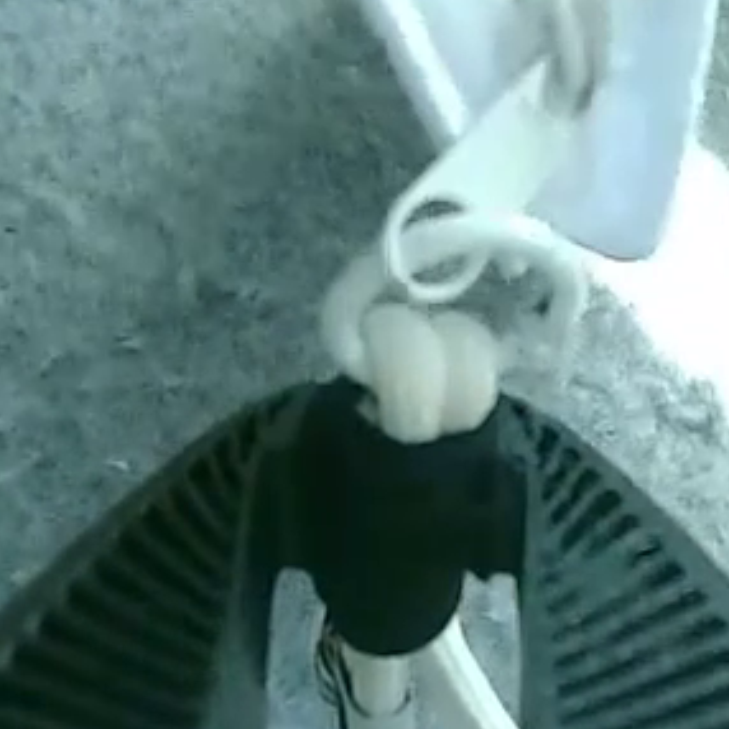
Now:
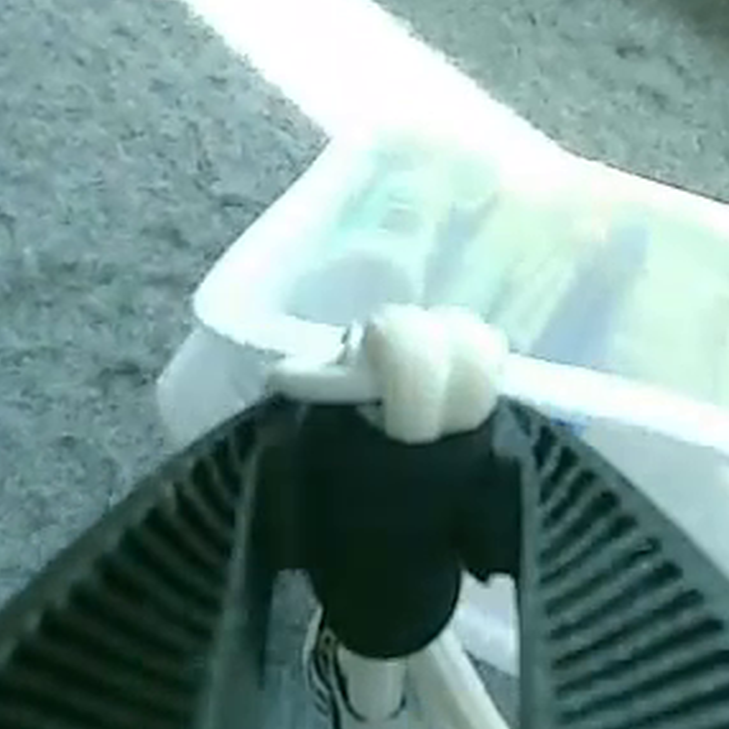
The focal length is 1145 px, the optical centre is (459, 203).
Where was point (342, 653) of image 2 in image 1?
on the gripper
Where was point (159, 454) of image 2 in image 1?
hidden
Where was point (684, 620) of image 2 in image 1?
on the gripper
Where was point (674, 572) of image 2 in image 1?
on the gripper
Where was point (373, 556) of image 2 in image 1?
on the gripper
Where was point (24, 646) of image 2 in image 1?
on the gripper
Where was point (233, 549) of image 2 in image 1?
on the gripper
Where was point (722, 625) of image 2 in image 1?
on the gripper
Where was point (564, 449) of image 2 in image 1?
on the gripper
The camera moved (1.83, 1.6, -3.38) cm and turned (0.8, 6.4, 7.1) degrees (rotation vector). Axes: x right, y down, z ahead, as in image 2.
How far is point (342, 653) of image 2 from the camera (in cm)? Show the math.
Match in image 1: it moves with the camera, so can't triangulate
Estimated depth: about 12.7 cm
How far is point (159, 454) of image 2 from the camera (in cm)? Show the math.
Match in image 1: hidden, so can't triangulate
Estimated depth: about 25.2 cm
